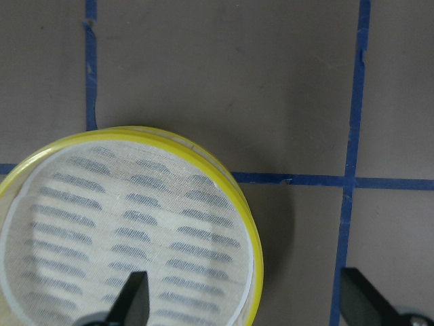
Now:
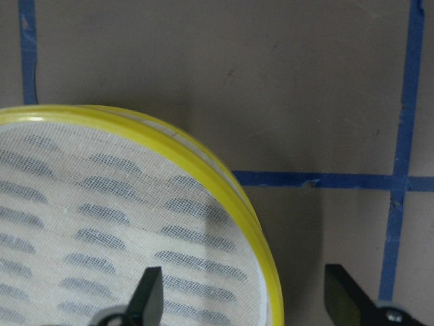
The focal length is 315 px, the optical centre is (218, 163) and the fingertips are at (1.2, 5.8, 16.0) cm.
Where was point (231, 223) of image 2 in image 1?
[230, 207]
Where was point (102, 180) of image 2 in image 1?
[143, 177]
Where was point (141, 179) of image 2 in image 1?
[169, 177]
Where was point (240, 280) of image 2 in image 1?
[235, 247]
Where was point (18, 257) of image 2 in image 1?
[83, 230]
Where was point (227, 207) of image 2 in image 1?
[228, 195]
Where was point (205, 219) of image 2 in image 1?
[212, 204]
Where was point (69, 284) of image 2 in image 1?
[118, 249]
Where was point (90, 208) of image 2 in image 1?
[134, 196]
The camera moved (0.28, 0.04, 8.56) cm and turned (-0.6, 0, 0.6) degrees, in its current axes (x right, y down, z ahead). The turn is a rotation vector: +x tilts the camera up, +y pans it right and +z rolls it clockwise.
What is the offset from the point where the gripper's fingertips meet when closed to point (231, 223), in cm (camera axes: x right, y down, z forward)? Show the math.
Same point in image 1: (230, 207)
Lens distortion: small
Corrected for the turn = (230, 207) rotated by (0.6, 0, -0.6) degrees = (230, 204)
Shift in y = 204 − 223 = -19 px
Pixels from centre = 204 − 163 = 41 px
Depth = (focal length × move down − pixels from centre × move ahead) / shift = (315 × 0.04 − 41 × 8.56) / (-19) = (12.6 − 350.96) / (-19) = -338.36 / (-19) = 17.8 cm
Right of the camera = (x − centre x) × depth / focal length = (231 − 218) × 17.8 / 315 = 0.7 cm
Down from the camera = (y − centre y) × depth / focal length = (223 − 163) × 17.8 / 315 = 3.4 cm
Offset = (right, down, depth) − fingertips = (0.7, 3.4, 17.8) − (1.2, 5.8, 16.0) = (-0.5, -2.4, 1.8) cm
Between the fingers? no
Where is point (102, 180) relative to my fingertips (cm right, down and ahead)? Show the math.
Same point in image 1: (143, 177)
Lens distortion: small
Corrected for the turn = (143, 177) rotated by (0.6, 0, -0.6) degrees = (143, 174)
Shift in x = 143 − 102 = 41 px
Pixels from centre = 143 − 218 = -75 px
Depth = (focal length × move right − pixels from centre × move ahead) / shift = (315 × 0.28 − (-75) × 8.56) / 41 = (88.2 − (-642)) / 41 = 730.2 / 41 = 17.8 cm
Right of the camera = (x − centre x) × depth / focal length = (102 − 218) × 17.8 / 315 = -6.6 cm
Down from the camera = (y − centre y) × depth / focal length = (180 − 163) × 17.8 / 315 = 1.0 cm
Offset = (right, down, depth) − fingertips = (-6.6, 1.0, 17.8) − (1.2, 5.8, 16.0) = (-7.8, -4.8, 1.8) cm
Between the fingers? no
